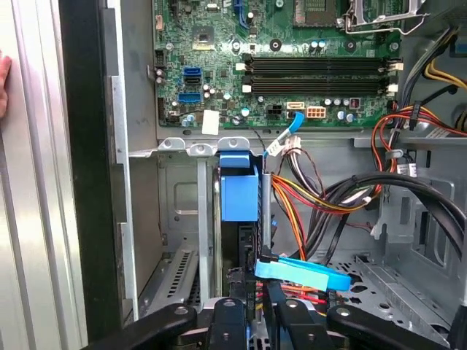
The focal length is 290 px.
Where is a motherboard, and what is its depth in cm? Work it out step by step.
Position in the image: (253, 61)
Edge pixels: (154, 64), (399, 64)
Span in the image = 399 - 154 = 245 px
Actual span ~ 23.9 cm
Distance = focal length * actual span / span in the image = 290 * 23.9 / 245 = 28.3 cm
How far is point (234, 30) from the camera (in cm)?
28.9
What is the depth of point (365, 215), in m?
0.331
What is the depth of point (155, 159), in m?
0.307
